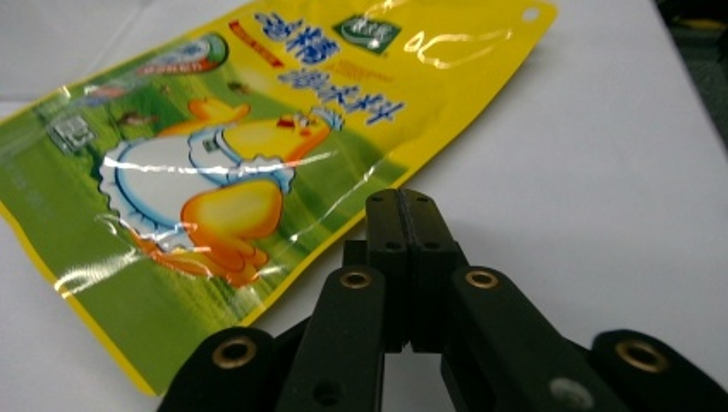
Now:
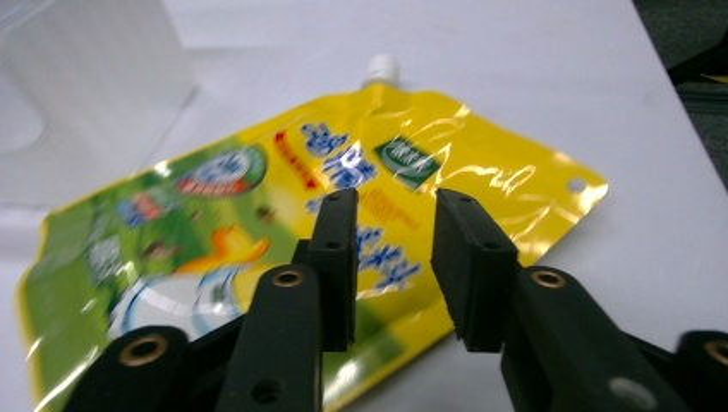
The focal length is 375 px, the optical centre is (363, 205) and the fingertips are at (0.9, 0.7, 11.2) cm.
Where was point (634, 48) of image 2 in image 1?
out of view
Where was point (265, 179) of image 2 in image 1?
[229, 59]
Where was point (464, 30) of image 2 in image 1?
out of view
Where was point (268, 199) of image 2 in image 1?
[237, 76]
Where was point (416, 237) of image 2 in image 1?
[392, 86]
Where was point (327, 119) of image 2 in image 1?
[278, 9]
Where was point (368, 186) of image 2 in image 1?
[334, 58]
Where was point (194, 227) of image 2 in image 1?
[167, 98]
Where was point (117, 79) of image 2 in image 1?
out of view
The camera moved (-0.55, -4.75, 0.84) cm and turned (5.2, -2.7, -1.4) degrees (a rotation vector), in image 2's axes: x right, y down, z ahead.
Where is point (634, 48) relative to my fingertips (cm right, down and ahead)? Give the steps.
Same point in image 1: out of view, so can't triangulate
Depth ≈ 22.8 cm
Right of the camera ≈ 16.7 cm
Down from the camera ≈ -9.7 cm
Offset = (right, down, depth) - fingertips = (16.7, -9.7, 22.8) - (0.9, 0.7, 11.2) = (15.8, -10.4, 11.6) cm
Between the fingers? no
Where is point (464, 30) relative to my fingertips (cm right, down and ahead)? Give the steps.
Same point in image 1: out of view, so can't triangulate
Depth ≈ 27.1 cm
Right of the camera ≈ 7.4 cm
Down from the camera ≈ -12.8 cm
Offset = (right, down, depth) - fingertips = (7.4, -12.8, 27.1) - (0.9, 0.7, 11.2) = (6.5, -13.5, 15.9) cm
Between the fingers? no
